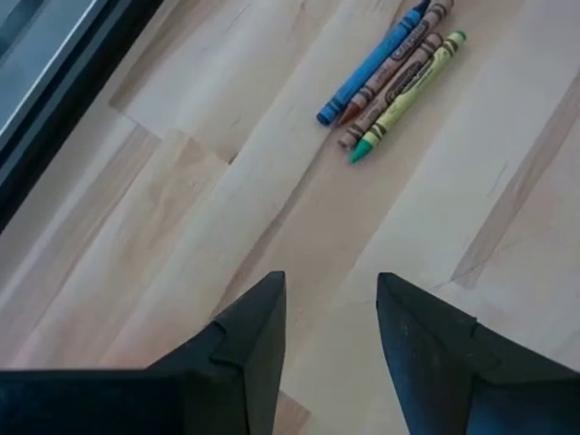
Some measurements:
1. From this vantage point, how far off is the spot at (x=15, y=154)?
About 222 millimetres.
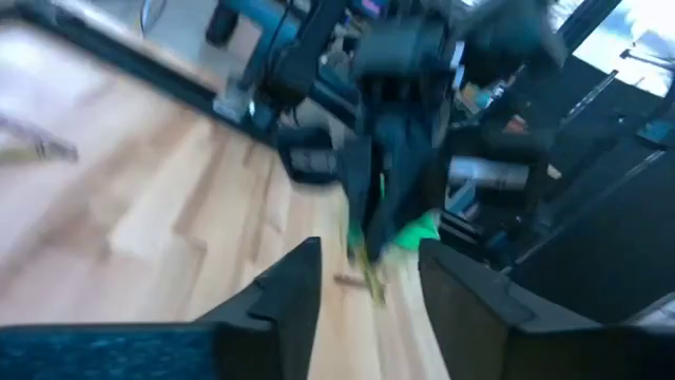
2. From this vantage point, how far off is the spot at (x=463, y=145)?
About 223 millimetres.
